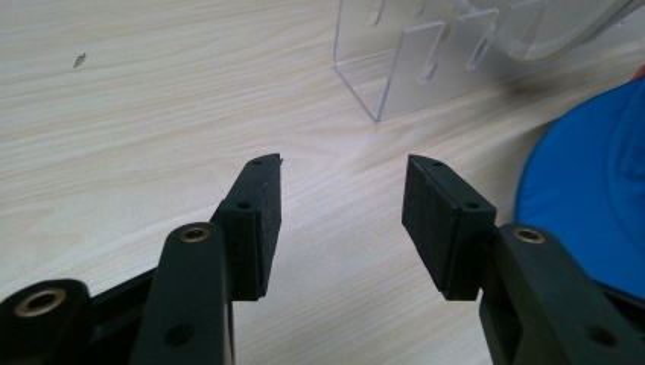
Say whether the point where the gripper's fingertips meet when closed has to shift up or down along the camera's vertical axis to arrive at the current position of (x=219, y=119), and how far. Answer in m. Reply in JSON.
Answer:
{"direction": "up", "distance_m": 0.036}

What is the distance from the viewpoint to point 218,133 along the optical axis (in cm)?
20.7

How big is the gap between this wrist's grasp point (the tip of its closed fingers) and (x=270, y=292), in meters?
0.080

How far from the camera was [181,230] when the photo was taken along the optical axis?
7.5 cm

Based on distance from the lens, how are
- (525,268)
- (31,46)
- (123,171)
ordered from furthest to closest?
(31,46), (123,171), (525,268)

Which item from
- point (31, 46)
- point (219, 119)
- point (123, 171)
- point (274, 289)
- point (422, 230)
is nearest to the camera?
point (422, 230)

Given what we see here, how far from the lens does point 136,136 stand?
0.658ft

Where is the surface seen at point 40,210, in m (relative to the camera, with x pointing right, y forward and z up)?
(-0.146, 0.169, -0.014)

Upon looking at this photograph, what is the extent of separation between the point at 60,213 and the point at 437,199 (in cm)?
18.6

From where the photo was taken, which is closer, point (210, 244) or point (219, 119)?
point (210, 244)

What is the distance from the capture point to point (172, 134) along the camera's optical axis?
20.3 cm

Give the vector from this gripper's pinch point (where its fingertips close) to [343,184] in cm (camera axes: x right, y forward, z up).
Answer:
(0.7, 8.5, -0.6)

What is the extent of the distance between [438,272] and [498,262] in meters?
0.019

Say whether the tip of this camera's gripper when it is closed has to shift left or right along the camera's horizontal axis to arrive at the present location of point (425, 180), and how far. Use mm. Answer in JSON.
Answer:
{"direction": "right", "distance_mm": 25}

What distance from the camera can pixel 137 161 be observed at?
0.190 metres

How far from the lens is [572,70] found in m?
0.272

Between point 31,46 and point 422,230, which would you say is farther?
point 31,46

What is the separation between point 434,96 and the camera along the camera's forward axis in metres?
0.225

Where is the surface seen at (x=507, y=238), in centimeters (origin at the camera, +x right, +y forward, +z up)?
(4.0, 7.2, -1.2)

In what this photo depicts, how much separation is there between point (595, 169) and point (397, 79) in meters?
0.118

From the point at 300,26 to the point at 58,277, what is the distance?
239mm

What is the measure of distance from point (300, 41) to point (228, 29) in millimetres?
59

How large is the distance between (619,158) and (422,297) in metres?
0.137

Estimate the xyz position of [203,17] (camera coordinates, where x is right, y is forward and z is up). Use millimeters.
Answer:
(-99, 273, 138)

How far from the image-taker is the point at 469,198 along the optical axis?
0.272 ft

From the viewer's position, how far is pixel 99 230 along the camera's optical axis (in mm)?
166

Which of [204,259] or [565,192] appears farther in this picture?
[565,192]
